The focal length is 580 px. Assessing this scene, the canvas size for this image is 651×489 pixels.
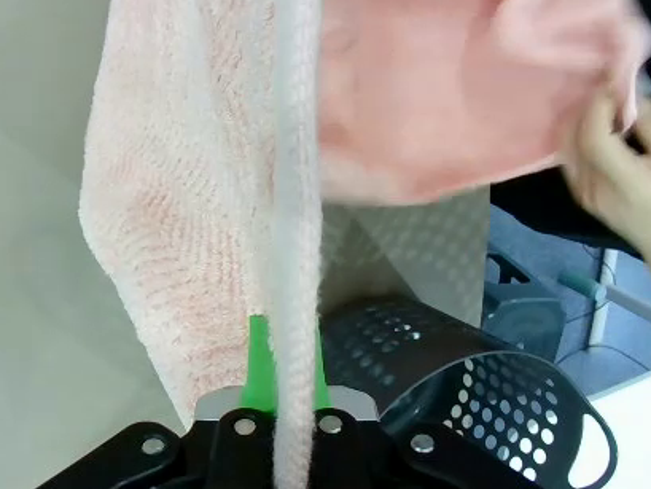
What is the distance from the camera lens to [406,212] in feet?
1.898

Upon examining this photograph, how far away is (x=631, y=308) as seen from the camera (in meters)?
1.903

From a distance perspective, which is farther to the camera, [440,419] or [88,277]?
[440,419]

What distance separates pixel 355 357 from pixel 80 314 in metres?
0.253

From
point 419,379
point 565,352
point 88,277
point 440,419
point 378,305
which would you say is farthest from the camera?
point 565,352

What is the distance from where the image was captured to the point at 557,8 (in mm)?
385

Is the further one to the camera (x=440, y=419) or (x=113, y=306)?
(x=440, y=419)

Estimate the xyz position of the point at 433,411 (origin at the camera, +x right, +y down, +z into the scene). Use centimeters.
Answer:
(12.6, 19.1, 63.7)

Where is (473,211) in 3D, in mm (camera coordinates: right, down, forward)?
(159, -34, 606)

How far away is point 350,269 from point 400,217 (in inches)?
2.85

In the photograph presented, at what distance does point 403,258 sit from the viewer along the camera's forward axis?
0.591 meters

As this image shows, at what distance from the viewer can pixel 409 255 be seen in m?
0.593

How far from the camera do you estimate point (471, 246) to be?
2.026 feet

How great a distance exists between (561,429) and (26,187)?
522 mm

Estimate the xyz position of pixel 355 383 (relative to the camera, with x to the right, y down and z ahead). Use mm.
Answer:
(25, 108, 442)

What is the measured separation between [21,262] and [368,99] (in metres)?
0.331

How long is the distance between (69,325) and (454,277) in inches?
15.73

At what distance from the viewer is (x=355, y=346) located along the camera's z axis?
1.582ft

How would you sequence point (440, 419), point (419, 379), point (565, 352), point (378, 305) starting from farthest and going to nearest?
1. point (565, 352)
2. point (440, 419)
3. point (378, 305)
4. point (419, 379)

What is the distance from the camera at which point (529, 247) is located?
1.814 meters

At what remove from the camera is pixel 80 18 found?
42.3cm

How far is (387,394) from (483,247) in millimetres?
276
